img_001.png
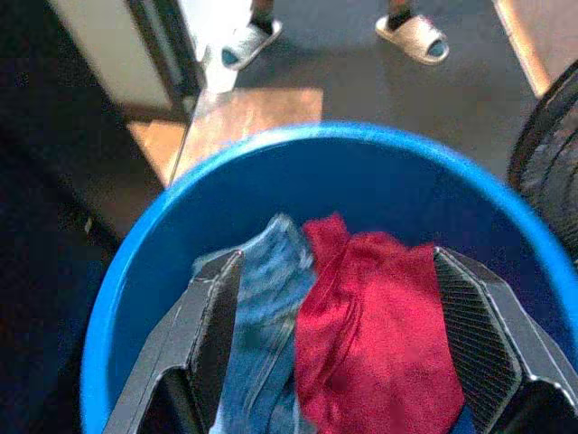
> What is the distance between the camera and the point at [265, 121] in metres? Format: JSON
{"answer_m": 1.062}
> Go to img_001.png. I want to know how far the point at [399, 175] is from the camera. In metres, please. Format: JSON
{"answer_m": 0.324}
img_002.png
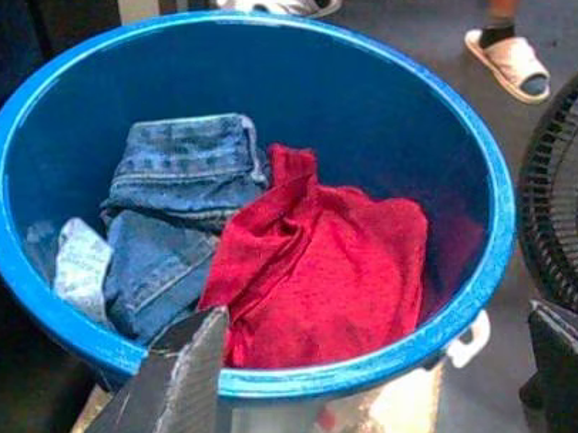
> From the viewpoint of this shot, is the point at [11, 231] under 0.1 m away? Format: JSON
{"answer": false}
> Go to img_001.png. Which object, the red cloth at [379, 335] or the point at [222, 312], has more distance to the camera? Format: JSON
{"answer": "red cloth at [379, 335]"}
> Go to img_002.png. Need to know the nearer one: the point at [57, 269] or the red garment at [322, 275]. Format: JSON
{"answer": "point at [57, 269]"}
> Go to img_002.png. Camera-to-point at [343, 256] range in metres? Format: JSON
{"answer_m": 0.461}
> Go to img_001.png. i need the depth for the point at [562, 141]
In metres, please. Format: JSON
{"answer_m": 0.333}
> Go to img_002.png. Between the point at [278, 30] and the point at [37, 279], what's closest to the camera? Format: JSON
{"answer": "point at [37, 279]"}
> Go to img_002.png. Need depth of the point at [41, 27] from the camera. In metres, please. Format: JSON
{"answer_m": 0.414}
